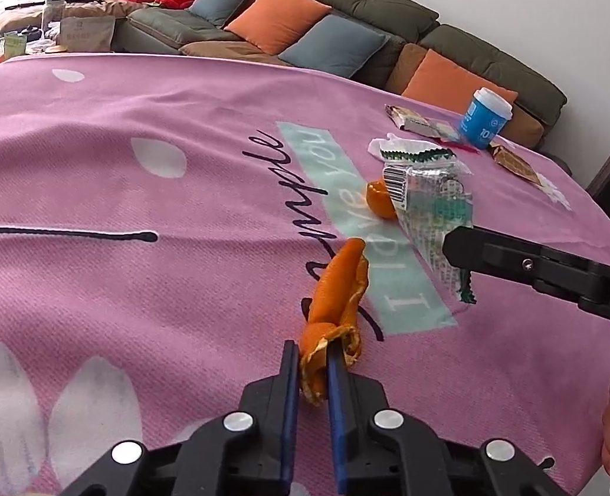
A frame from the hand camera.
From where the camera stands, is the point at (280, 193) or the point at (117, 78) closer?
the point at (280, 193)
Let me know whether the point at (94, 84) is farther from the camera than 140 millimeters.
yes
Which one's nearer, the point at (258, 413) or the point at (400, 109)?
the point at (258, 413)
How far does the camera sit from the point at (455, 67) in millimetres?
1151 millimeters
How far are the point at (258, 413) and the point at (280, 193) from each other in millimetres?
136 millimeters
